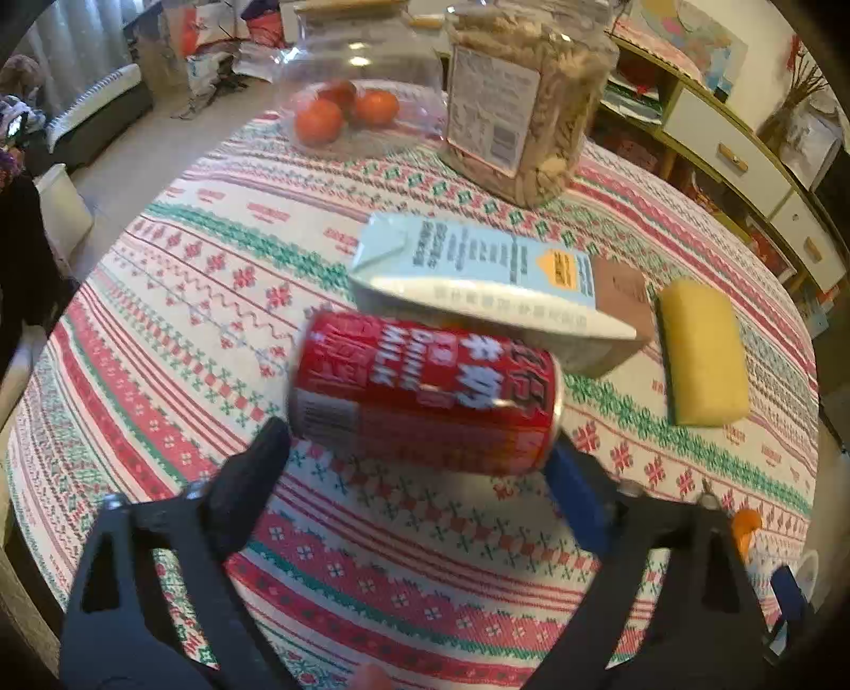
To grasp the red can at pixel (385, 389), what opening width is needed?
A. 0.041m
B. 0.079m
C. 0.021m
A.
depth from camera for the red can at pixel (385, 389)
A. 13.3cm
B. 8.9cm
B.
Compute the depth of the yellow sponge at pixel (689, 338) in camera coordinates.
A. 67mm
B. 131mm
B.
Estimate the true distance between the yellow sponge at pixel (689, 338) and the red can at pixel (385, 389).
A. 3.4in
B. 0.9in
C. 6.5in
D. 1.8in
C.
